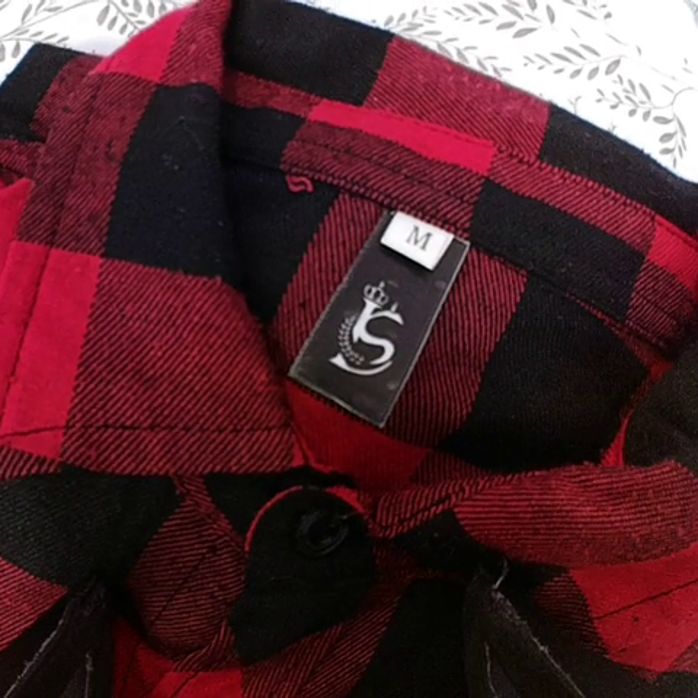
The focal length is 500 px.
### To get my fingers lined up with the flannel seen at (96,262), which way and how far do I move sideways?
left: 3.3 centimeters

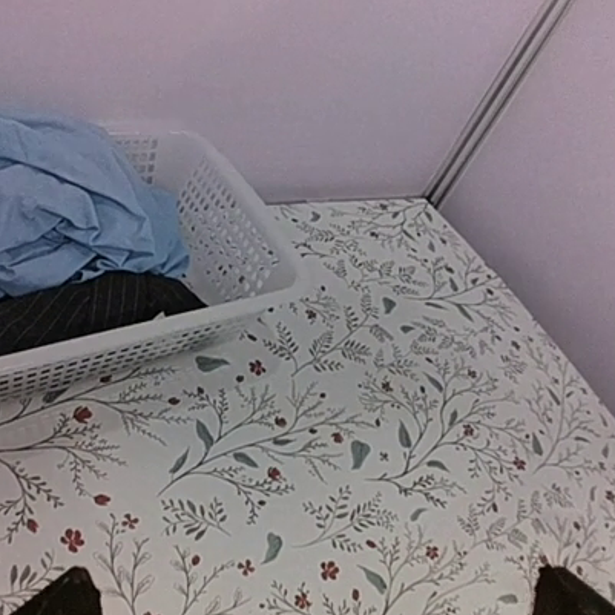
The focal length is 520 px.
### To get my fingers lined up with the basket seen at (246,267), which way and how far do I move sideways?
left: 6.6 centimeters

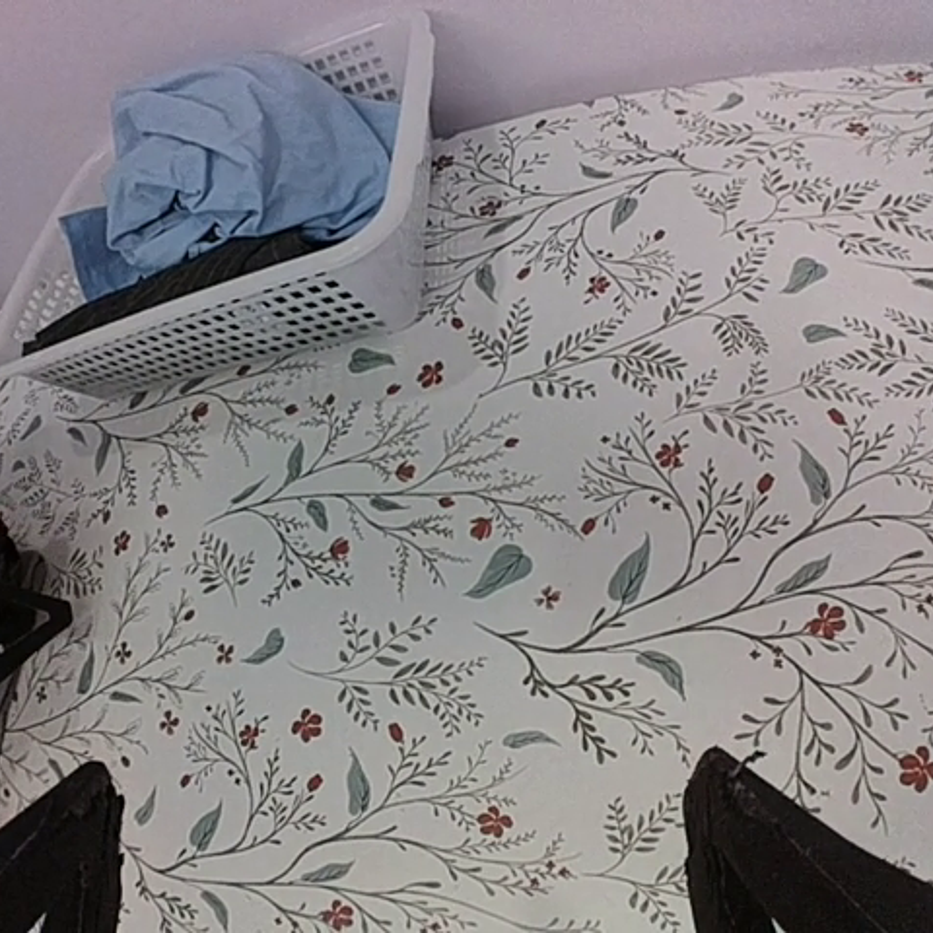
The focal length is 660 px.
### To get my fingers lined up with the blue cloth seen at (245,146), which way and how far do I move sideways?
left: 9.5 centimeters

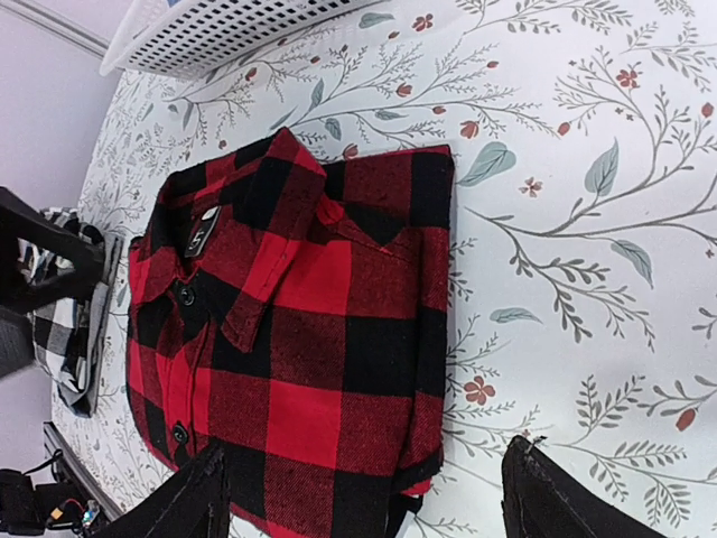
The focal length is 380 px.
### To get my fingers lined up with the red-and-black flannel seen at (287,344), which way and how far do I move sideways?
left: 3.7 centimeters

